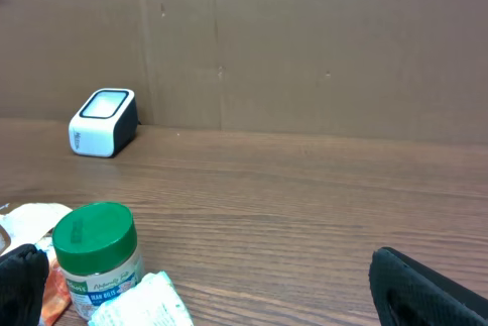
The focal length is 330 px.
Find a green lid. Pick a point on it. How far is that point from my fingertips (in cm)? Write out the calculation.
Where the fingertips would meet: at (214, 263), depth ≈ 9.5 cm
Green lid: at (95, 234), depth ≈ 26.2 cm
Forward = object depth - fingertip depth = 26.2 - 9.5 = 16.7 cm
Right of the fingertips ≈ -9.6 cm
Down from the fingertips ≈ 3.9 cm
Straight-line distance = √(forward² + right² + down²) = √(16.7² + (-9.6)² + 3.9²) = 19.7 cm
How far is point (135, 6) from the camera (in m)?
0.608
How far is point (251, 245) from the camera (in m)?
0.360
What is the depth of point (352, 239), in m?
0.361
